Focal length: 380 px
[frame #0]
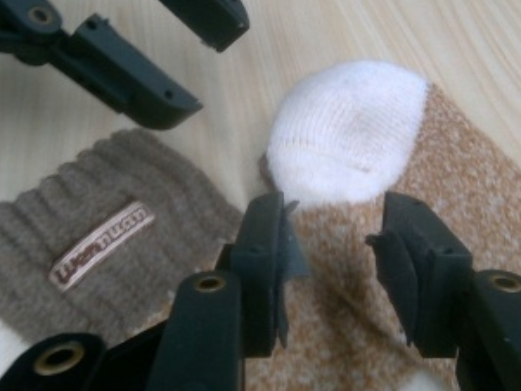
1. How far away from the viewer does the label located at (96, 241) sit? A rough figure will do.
~6 inches.
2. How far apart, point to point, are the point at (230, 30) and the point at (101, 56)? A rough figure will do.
~2 inches.
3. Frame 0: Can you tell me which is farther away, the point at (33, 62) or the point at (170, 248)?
The point at (170, 248).
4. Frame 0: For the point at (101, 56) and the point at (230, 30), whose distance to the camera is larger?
The point at (230, 30).
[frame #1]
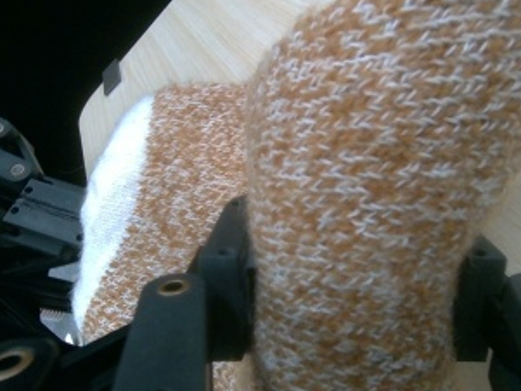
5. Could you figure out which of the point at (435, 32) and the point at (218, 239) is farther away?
The point at (218, 239).
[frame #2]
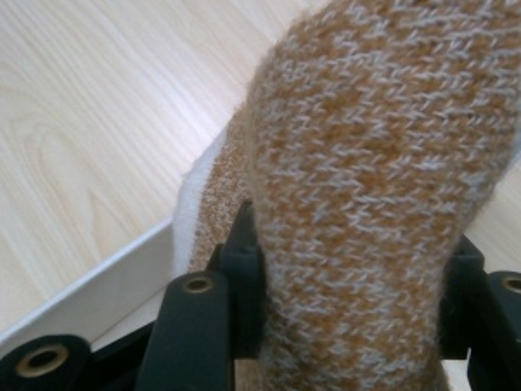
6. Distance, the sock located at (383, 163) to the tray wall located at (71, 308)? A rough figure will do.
~8 inches.
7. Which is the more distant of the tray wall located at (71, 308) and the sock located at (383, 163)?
The tray wall.
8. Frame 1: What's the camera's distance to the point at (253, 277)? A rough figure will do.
~3 inches.
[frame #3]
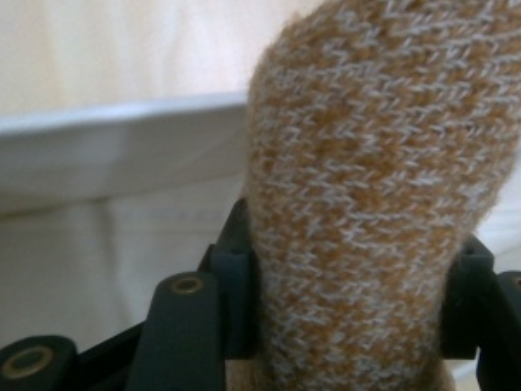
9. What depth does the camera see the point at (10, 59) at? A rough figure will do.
~8 inches.
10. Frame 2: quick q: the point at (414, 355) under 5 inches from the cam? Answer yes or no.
Yes.
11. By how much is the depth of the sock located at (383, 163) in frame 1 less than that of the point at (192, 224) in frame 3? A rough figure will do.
6 inches.
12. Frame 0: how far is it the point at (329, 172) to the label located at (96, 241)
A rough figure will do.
~4 inches.
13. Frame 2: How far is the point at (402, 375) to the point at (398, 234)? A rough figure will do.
~1 inch.
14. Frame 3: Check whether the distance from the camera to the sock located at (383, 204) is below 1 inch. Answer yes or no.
No.
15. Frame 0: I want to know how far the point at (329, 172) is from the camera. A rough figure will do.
~5 inches.
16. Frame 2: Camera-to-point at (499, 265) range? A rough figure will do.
~12 inches.
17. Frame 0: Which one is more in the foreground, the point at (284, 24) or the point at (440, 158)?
The point at (440, 158).
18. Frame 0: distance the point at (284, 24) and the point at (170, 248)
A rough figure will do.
~5 inches.
